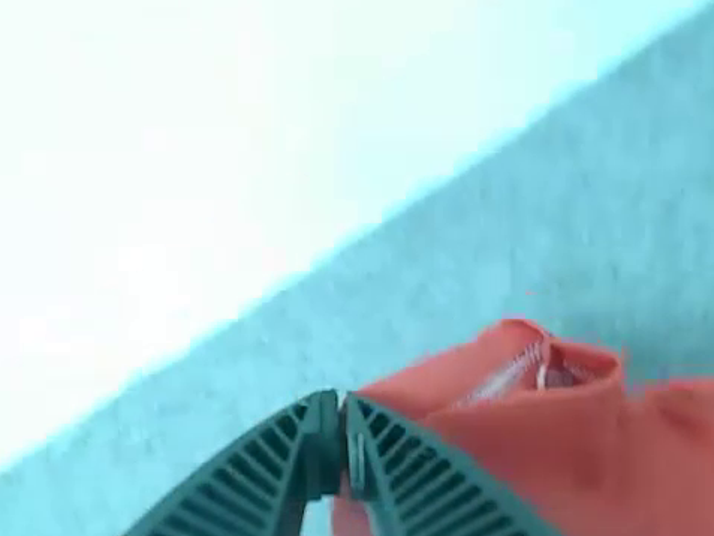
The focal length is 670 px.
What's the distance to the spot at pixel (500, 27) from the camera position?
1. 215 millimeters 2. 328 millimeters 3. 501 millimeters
3.
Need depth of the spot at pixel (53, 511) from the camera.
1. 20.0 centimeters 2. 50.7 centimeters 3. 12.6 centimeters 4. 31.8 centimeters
2.
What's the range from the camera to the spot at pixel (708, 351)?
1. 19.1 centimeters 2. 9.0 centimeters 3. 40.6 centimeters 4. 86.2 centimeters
3.
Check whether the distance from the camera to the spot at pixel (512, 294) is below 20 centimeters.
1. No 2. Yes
1.
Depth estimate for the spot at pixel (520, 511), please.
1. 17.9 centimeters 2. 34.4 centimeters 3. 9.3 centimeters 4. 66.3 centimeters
3.
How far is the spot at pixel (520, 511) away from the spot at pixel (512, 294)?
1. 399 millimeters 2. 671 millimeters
1.
